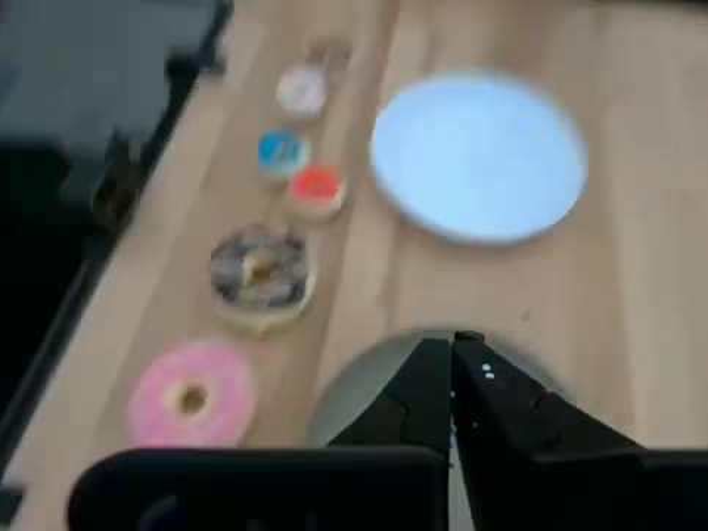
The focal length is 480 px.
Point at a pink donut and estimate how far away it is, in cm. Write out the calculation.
Pixel: (191, 406)
Endpoints: (133, 393), (254, 393)
Size in the image = 254 - 133 = 121 px
Actual size ≈ 7.7 cm
Depth = focal length * actual size / size in the image = 480 * 7.7 / 121 = 30.5 cm
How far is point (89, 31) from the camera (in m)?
0.504
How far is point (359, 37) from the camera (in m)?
0.528
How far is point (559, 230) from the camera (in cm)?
42.2
